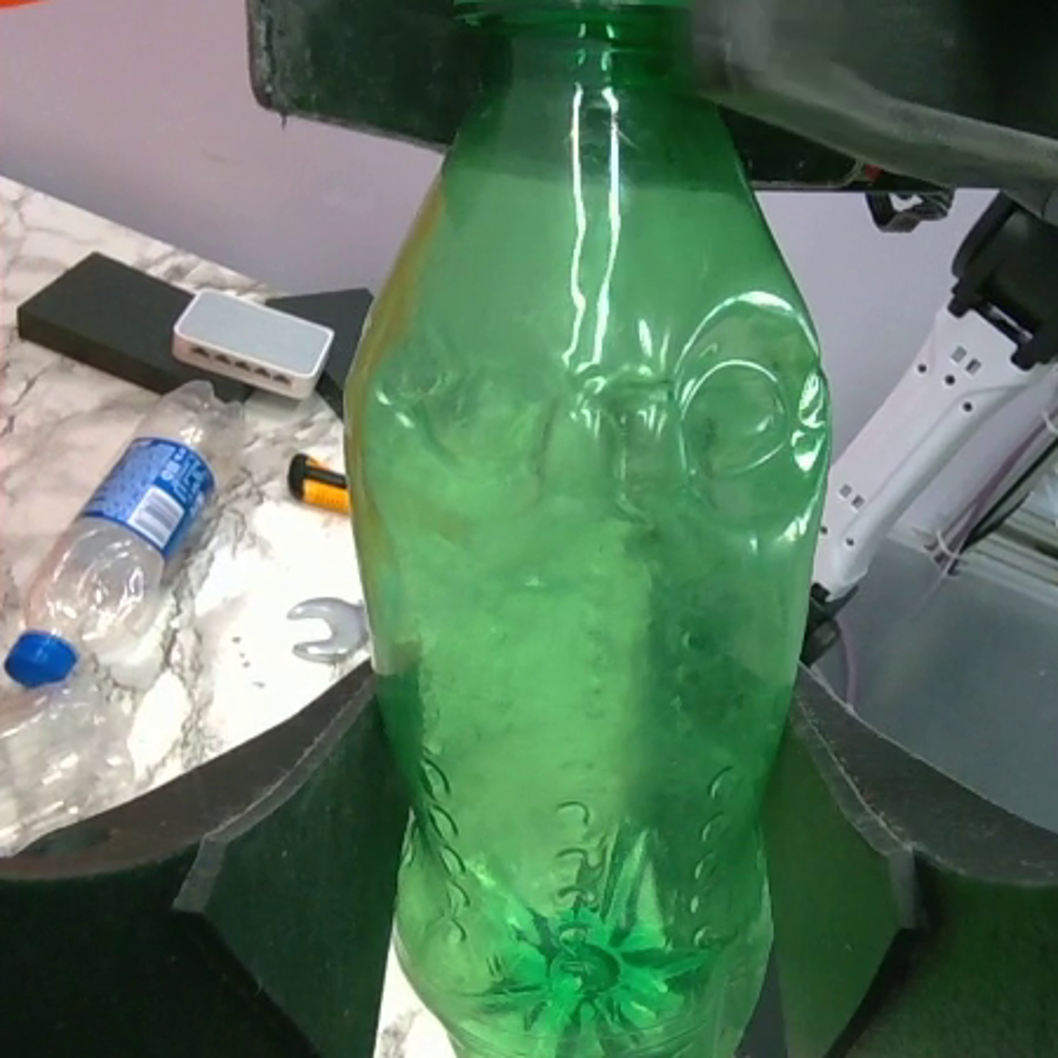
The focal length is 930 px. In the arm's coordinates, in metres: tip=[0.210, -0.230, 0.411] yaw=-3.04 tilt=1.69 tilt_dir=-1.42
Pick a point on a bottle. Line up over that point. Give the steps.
Bottle: pixel (586, 429)
Going straight down, the gripper lands at: (586, 669)
Error right in the picture ≈ -0.019 m
Error up in the picture ≈ -0.015 m, ignoring height (the point only appears above the landing spot because of the viewpoint)
Picture right, in the arm's axes = (cos(yaw), sin(yaw)) = (cos(-3.04), sin(-3.04)) = (-0.995, -0.101)
Picture up, in the arm's axes = (-sin(yaw), cos(yaw)) = (0.101, -0.995)
Move = error right · picture right + error up · picture up = -0.019 · (-0.995, -0.101) + (-0.015) · (0.101, -0.995) = (0.017, 0.017) m
New position = tip + move = (0.210, -0.230) + (0.017, 0.017) = (0.227, -0.213) m
Length of the move = √(0.017² + 0.017²) = 0.024 m
Lined up already (within 0.02 m)? 0.024 ≥ 0.02, so no
